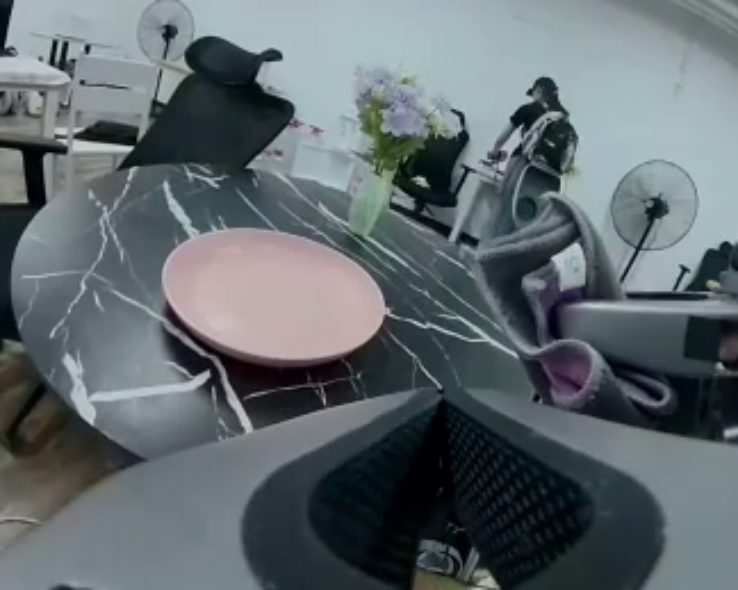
Q: When you look at this photo, can you tell me which of the two, the plate seen at <269, 297> or the cloth seen at <554, 283>, is positioned farther away from the camera that took it?
A: plate
Q: When you look at this photo, can you tell me which of the two, the point at <124, 240> or the point at <269, 7>, is positioned farther away from the camera that took it?
A: point at <269, 7>
Q: When you look at this photo, can you tell me which of the two, the point at <648, 285> or the point at <609, 411>, is positioned farther away from the camera that took it?
A: point at <648, 285>
Q: When you look at this photo, can you tell me which of the two, the point at <433, 44> or the point at <251, 370>, is positioned farther away from the camera that took it?
A: point at <433, 44>
